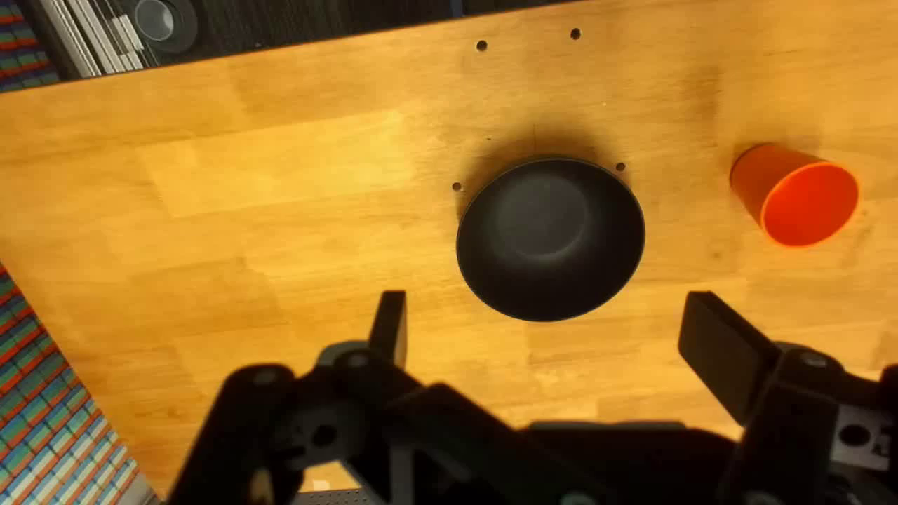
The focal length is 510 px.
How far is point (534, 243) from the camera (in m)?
0.544
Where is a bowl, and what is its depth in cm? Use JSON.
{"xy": [551, 239], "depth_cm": 54.1}
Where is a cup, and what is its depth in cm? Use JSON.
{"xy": [793, 196], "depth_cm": 48.6}
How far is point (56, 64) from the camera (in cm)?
112.1
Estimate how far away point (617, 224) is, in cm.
49.5
